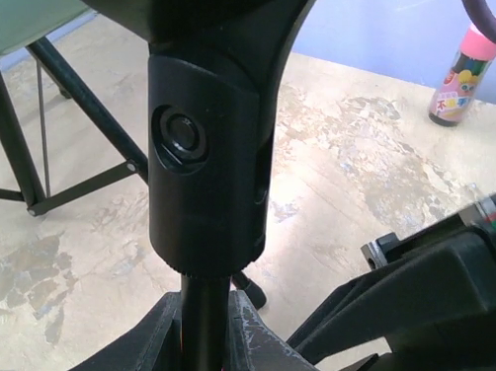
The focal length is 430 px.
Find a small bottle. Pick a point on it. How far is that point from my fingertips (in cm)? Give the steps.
Where the fingertips would meet: pixel (207, 301), depth ≈ 14.8 cm
Small bottle: pixel (452, 101), depth ≈ 54.2 cm
Forward = object depth − fingertip depth = 54.2 − 14.8 = 39.4 cm
Right of the fingertips ≈ 29.4 cm
Down from the fingertips ≈ -19.0 cm
Distance = √(forward² + right² + down²) = √(39.4² + 29.4² + (-19.0)²) = 52.7 cm
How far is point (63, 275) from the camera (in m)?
0.380
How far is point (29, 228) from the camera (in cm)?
41.4
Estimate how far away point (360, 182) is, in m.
0.485
